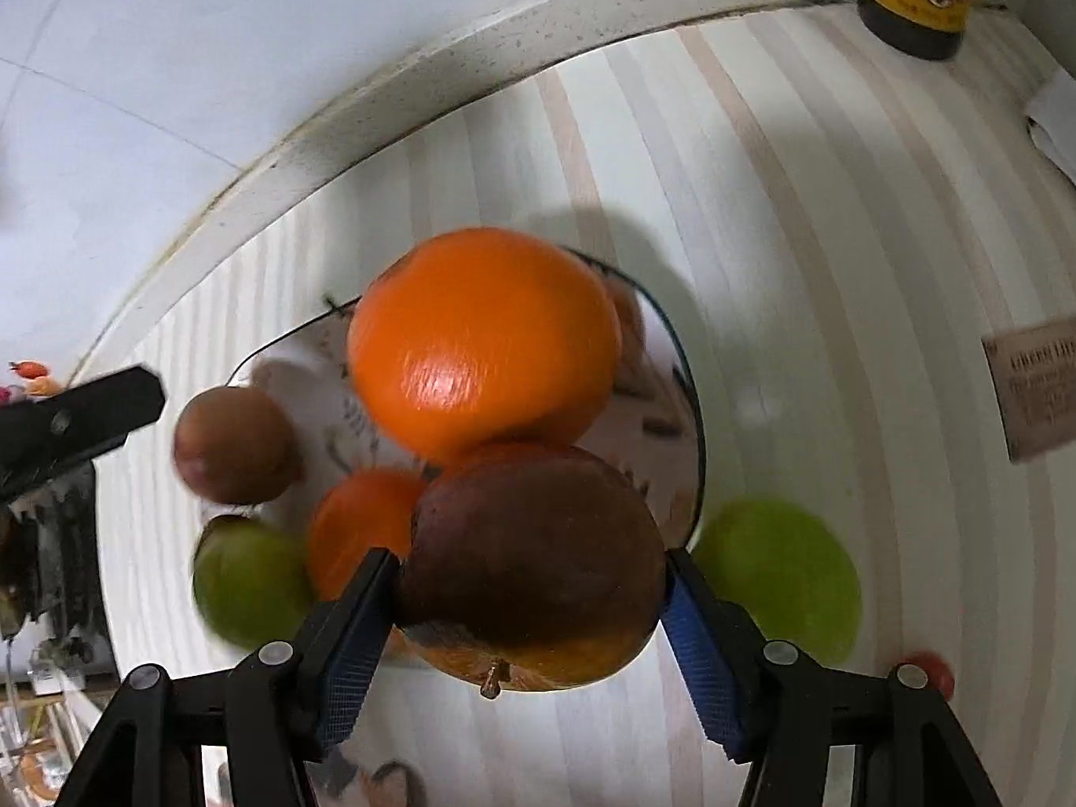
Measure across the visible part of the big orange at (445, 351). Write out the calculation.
Real size ≈ 8.2 cm
Edge pixels: (348, 372), (618, 314)
Apparent size = sqrt((618 - 348)^2 + (372 - 314)^2) = 276 px
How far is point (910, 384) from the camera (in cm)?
13.4
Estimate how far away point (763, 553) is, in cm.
11.2
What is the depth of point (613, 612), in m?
0.086
